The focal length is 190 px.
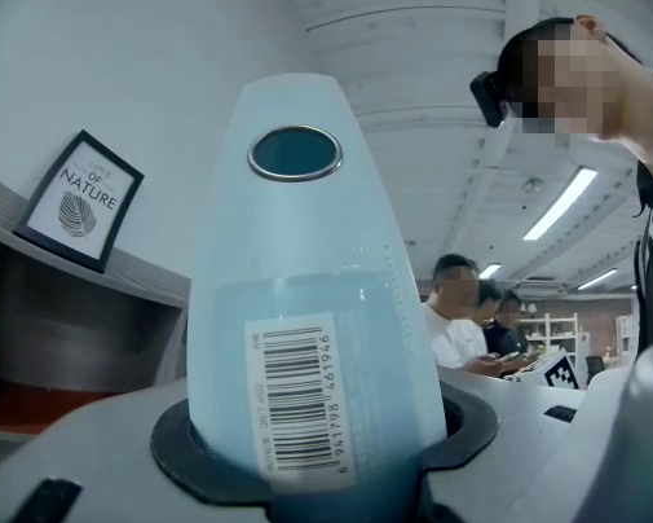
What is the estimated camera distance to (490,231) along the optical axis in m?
2.414

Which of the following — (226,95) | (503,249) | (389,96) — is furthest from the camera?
(503,249)

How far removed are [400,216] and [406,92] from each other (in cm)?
166.8

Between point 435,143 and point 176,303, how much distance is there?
2.059 metres

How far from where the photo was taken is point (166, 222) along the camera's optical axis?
343mm

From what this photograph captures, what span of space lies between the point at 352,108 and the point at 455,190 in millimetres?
1458

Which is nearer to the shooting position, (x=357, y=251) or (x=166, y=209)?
(x=357, y=251)

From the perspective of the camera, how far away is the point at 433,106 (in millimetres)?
1184

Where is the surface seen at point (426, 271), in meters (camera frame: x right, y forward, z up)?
(2.320, 4.280, -0.218)

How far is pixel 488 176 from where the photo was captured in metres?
1.420

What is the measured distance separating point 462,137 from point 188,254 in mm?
2070

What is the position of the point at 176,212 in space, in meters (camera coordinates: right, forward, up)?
(-0.332, 0.365, 0.110)

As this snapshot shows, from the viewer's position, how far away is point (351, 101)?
1293mm

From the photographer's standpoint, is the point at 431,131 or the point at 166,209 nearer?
the point at 166,209

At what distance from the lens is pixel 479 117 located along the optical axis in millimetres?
1123

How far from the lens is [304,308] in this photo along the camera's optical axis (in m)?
0.070

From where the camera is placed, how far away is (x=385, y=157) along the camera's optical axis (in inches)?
69.36

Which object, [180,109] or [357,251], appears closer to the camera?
[357,251]

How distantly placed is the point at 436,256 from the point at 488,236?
112.4 centimetres

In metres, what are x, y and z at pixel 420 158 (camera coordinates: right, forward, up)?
(0.917, 1.682, 1.002)

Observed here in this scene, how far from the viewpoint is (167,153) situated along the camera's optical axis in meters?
0.325

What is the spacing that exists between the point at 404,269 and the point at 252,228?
0.224ft

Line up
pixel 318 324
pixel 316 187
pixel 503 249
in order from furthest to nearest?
pixel 503 249
pixel 316 187
pixel 318 324
